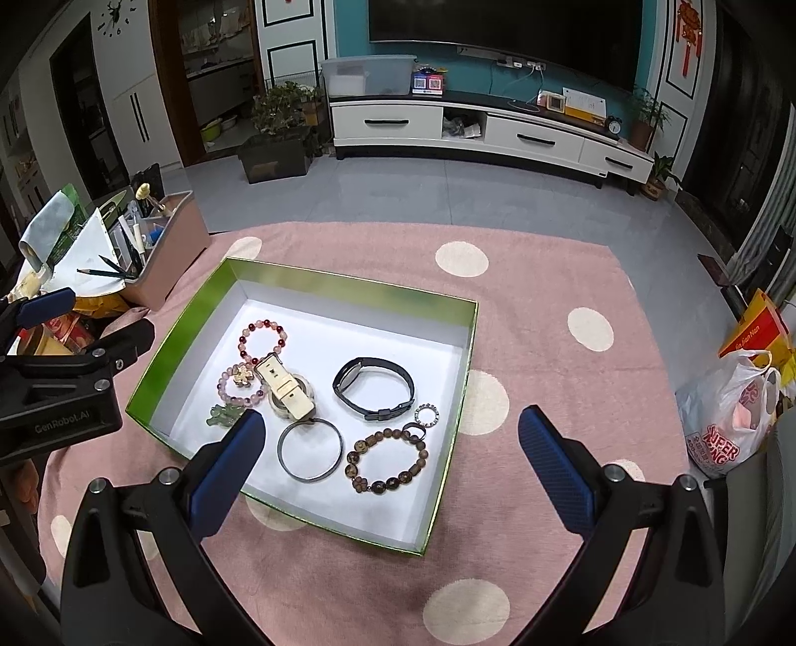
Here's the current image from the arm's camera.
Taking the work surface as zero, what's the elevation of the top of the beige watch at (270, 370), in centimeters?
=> 5.8
